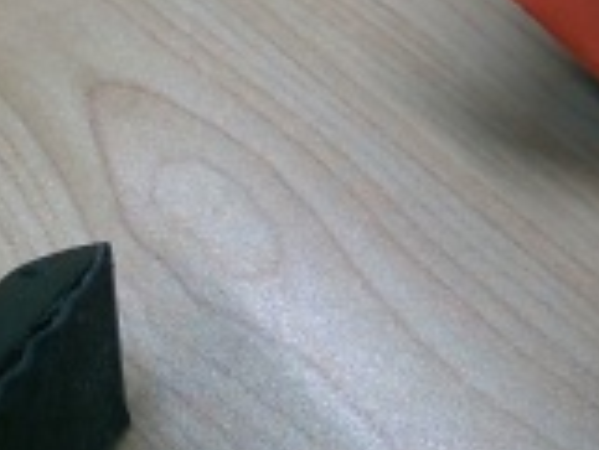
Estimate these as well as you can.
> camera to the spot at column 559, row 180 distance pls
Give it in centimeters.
From the lens, the spot at column 559, row 180 is about 11.6 cm away.
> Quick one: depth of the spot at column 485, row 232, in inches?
The spot at column 485, row 232 is at a depth of 4.4 in.
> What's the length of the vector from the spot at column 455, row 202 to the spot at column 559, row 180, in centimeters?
In the real scene, the spot at column 455, row 202 and the spot at column 559, row 180 are separated by 1.6 cm, point to point.
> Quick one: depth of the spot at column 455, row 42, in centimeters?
The distance from the camera to the spot at column 455, row 42 is 13.1 cm.
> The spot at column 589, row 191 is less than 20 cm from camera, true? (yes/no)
Yes
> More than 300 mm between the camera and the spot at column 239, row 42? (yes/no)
No
